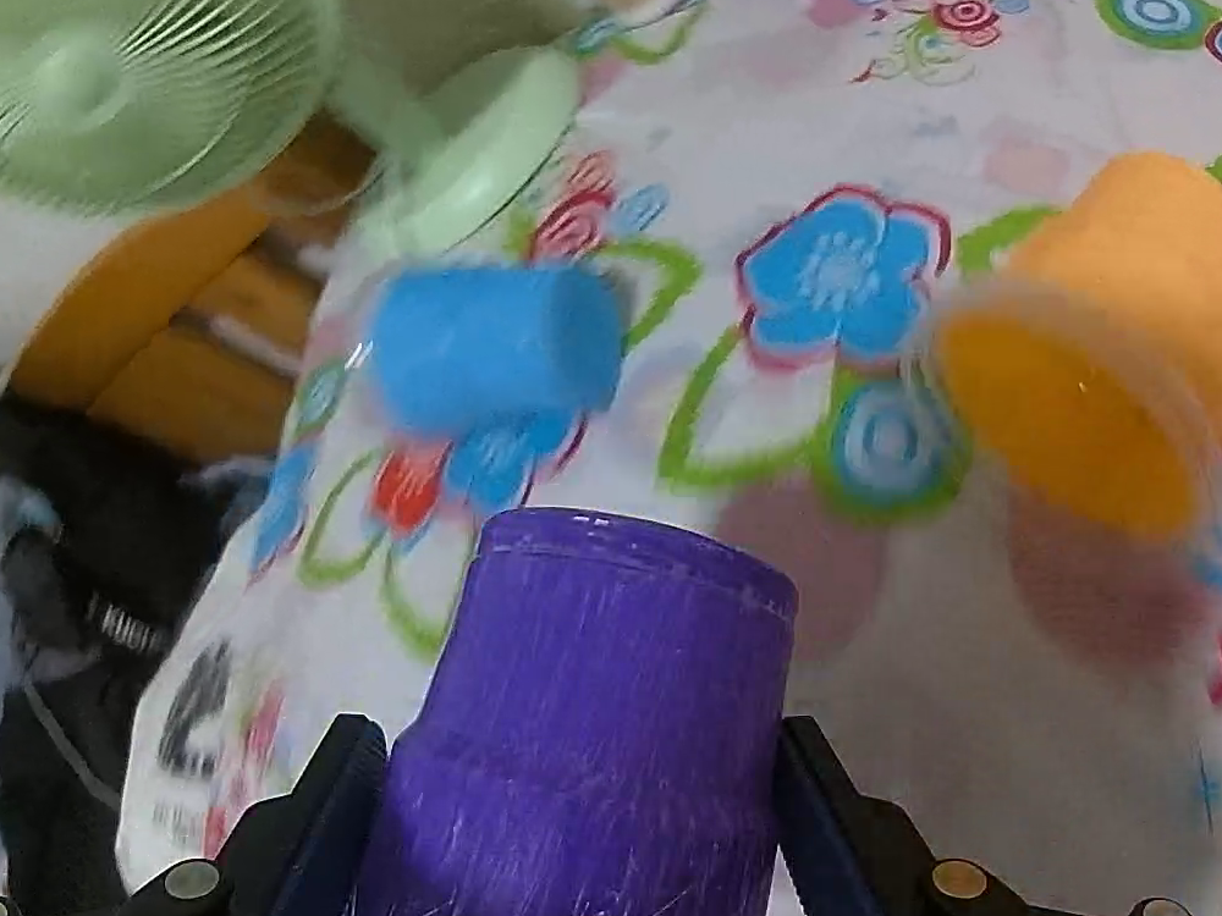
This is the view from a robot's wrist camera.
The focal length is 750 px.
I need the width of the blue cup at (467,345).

about 53 millimeters

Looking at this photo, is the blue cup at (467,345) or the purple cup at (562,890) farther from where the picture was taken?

the blue cup

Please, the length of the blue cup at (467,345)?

about 89 millimeters

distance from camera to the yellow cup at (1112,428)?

about 134 millimeters

